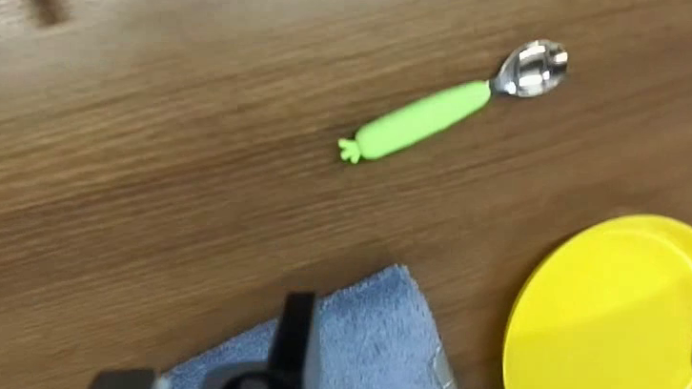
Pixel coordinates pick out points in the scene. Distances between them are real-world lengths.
I'm wondering how far the point at (78, 111) is from the point at (456, 16). Reply in plain English.
From the point at (456, 16) to the point at (78, 111) it is 21.7 cm.
Estimate how far from the lens the point at (682, 147) is. Reply in plain English.
From where the picture was taken, the point at (682, 147) is about 46.2 cm away.
The point at (225, 211): more than 63 cm from the lens or not?
nope
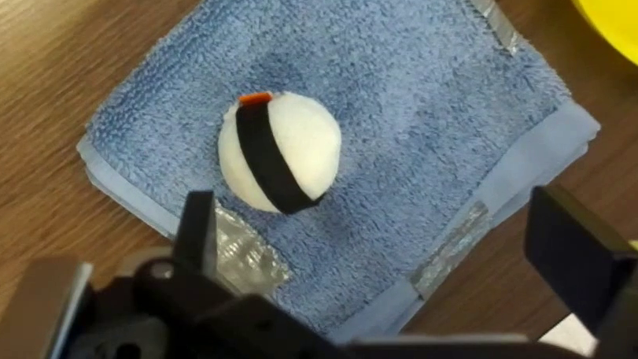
I'm wondering how far the point at (450, 230) is from the point at (365, 319). Reply in plain English.
From the point at (365, 319) to the point at (450, 230) it is 5.6 cm.
Estimate how far from the lens the point at (450, 230) is. Reply in plain English.
From where the picture was taken, the point at (450, 230) is about 26.1 cm away.
The point at (138, 329): more than 7 cm from the lens or not?
yep
